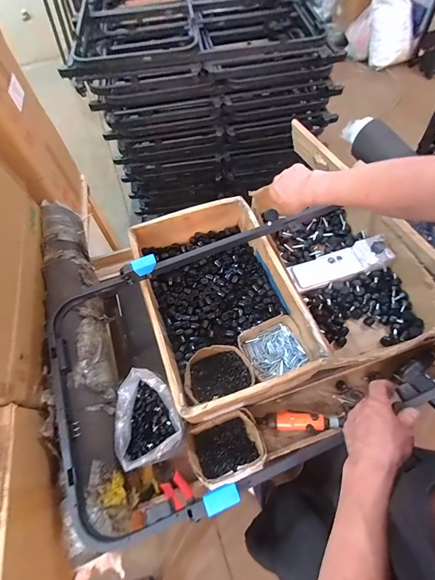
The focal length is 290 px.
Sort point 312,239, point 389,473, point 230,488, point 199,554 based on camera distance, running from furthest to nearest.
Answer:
point 199,554, point 312,239, point 230,488, point 389,473

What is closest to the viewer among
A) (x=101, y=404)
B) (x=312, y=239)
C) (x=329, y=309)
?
(x=101, y=404)

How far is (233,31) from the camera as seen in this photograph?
5.059 ft

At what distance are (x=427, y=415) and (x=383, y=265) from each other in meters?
0.387

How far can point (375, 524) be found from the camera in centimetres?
33.9

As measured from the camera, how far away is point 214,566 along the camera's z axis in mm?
1120

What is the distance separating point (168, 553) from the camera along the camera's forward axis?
1141mm

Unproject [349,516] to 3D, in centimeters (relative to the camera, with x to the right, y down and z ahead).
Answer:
(16.2, 27.8, 35.7)

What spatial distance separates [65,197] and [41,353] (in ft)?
1.821

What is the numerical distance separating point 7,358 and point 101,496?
12.10 inches

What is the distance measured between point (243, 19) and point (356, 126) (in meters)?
1.003

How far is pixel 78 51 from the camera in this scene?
4.010ft

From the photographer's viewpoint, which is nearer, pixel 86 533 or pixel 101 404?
pixel 86 533

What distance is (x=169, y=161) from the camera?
148.4 cm

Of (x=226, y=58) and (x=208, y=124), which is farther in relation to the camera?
(x=208, y=124)

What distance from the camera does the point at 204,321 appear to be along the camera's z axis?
0.816 meters

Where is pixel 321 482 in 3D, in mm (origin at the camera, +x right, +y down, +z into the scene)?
(290, 538, 812)

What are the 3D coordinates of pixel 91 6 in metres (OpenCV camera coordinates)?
(-0.637, -1.434, 1.471)

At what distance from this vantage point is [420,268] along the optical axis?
0.755m

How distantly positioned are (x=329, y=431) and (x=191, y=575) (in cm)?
92.0

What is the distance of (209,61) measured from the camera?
3.859 feet

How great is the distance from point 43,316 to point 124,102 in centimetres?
101.3

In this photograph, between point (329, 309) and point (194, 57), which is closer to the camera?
point (329, 309)
